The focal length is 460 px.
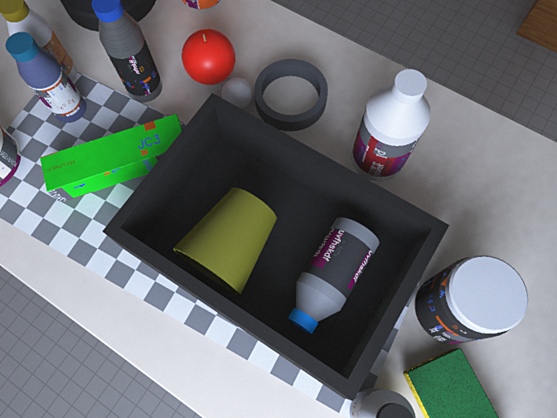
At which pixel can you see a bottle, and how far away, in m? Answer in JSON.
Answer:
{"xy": [46, 78], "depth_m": 0.526}

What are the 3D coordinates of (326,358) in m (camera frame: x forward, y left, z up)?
(0.506, -0.053, -0.163)

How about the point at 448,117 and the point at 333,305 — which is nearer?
the point at 333,305

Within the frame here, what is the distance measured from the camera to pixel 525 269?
54.4cm

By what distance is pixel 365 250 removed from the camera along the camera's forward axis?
0.496m

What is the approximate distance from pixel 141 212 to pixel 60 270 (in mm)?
133

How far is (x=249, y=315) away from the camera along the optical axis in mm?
450

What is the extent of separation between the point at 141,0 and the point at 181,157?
0.899 feet

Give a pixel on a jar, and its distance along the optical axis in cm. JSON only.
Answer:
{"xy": [472, 300], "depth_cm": 42.1}

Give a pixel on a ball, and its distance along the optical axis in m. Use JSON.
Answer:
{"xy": [237, 92], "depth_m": 0.583}

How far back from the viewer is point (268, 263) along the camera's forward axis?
21.32 inches

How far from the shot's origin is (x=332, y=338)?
0.513 metres

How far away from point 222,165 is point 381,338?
28.3 cm

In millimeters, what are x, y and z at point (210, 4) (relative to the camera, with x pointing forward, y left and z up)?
(666, 98, 295)

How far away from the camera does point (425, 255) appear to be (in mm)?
471

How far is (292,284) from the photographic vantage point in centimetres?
53.3

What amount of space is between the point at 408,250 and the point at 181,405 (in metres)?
0.998

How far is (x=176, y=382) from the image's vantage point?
1.645ft

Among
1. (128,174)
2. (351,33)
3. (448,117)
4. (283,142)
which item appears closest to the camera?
(283,142)
